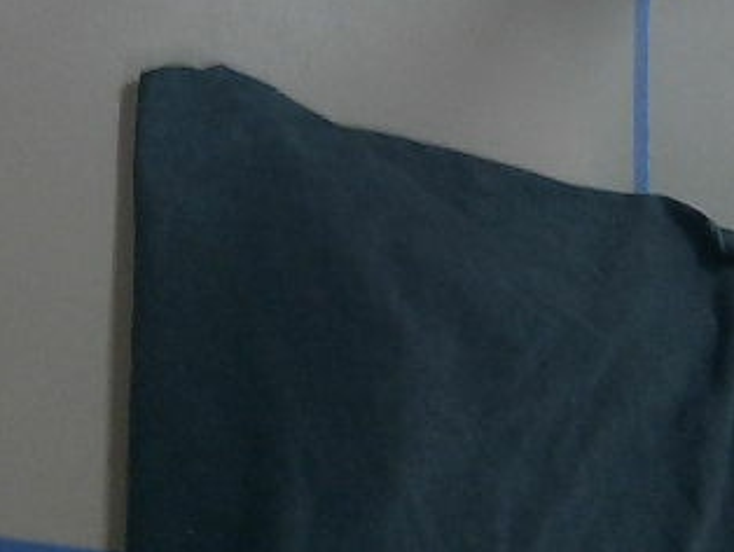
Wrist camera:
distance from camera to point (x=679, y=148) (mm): 554
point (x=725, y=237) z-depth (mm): 534
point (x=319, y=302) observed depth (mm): 395
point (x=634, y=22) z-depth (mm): 557
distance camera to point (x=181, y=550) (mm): 348
